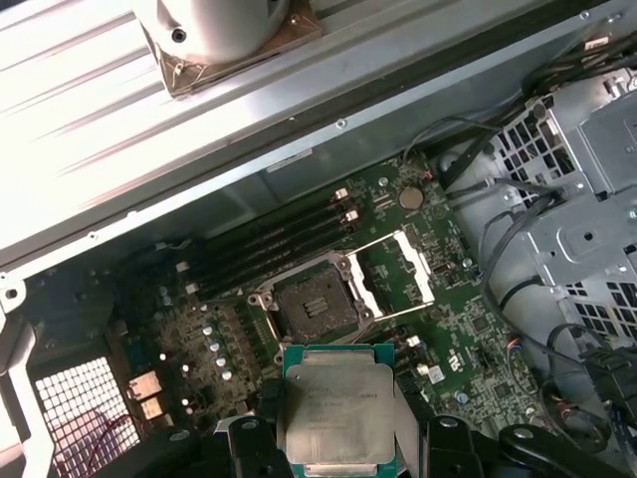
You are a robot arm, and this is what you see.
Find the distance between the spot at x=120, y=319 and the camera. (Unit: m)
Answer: About 0.319 m from the camera.
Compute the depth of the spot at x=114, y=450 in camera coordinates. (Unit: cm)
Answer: The spot at x=114, y=450 sits about 26.7 cm away.
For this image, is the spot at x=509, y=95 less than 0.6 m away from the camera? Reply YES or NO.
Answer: YES
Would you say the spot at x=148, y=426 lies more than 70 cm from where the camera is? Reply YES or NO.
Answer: NO
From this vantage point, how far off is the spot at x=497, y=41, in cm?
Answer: It's roughly 20.0 cm from the lens.
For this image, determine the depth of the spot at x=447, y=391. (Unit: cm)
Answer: Looks like 33.3 cm.
